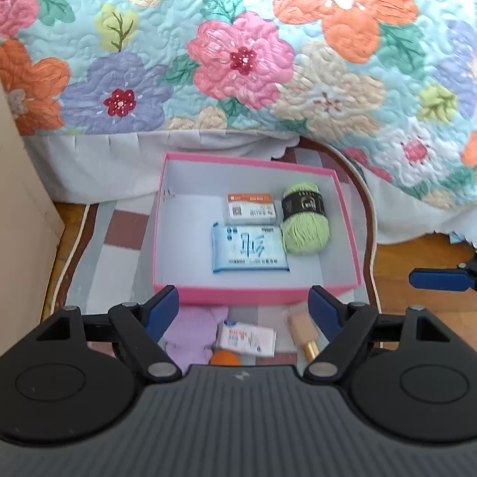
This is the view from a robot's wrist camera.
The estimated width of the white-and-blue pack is 75 mm.
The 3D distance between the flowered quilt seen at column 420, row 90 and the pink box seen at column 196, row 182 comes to 374 mm.
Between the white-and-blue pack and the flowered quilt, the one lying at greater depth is the white-and-blue pack.
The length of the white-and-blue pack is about 116 mm.
